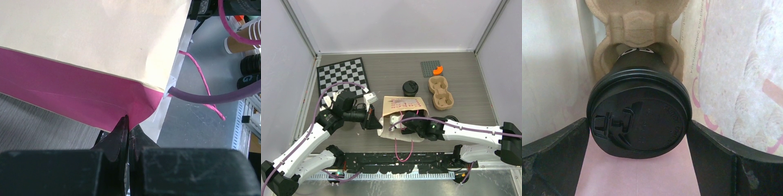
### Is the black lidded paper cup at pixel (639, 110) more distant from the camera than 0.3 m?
Nope

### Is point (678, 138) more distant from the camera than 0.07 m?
Yep

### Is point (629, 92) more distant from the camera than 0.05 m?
Yep

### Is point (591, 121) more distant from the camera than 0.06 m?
Yep

